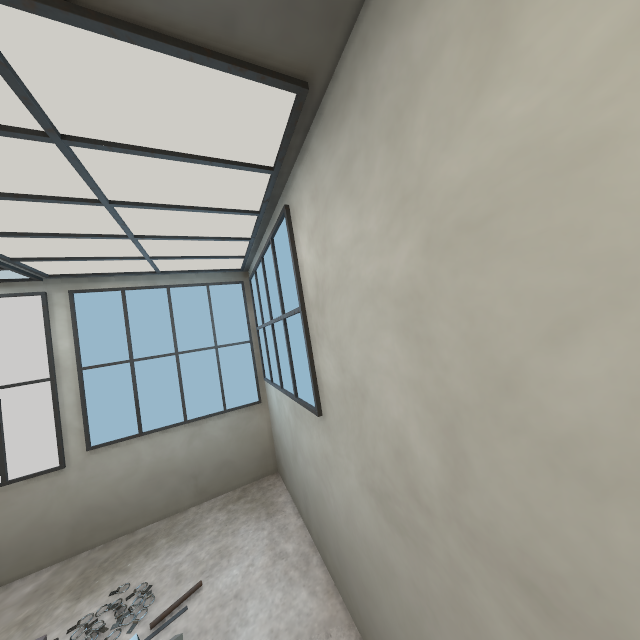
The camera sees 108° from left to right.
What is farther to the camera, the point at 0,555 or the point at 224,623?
the point at 0,555

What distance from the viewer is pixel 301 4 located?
67.7 centimetres

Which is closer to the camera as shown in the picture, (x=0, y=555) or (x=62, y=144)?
(x=62, y=144)

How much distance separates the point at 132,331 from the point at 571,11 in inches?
132.21

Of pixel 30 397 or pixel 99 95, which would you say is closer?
pixel 99 95

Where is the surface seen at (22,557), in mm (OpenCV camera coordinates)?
(-2664, 2127, 2065)

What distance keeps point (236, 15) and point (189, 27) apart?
145mm

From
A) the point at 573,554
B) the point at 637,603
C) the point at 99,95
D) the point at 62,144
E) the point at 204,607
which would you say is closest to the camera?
the point at 637,603

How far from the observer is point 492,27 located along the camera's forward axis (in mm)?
425

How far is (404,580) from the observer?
87.8 cm

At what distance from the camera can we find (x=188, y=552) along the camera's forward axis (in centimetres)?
203.7

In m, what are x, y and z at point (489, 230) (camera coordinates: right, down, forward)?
(0.347, -0.183, 0.472)

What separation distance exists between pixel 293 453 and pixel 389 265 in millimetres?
2086

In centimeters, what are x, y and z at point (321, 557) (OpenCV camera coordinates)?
(1.2, 185.0, 179.7)

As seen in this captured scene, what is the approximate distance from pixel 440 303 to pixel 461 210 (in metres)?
0.217

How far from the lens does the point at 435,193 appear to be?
56.7 cm

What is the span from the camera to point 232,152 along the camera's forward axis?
1.151 meters

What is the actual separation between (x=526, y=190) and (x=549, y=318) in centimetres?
23.1

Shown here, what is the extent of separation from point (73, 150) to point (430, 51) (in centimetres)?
141.7

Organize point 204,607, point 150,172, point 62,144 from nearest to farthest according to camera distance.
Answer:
point 62,144, point 150,172, point 204,607

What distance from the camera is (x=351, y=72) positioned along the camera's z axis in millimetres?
784

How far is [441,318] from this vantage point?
0.596m

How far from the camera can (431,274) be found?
60.6cm
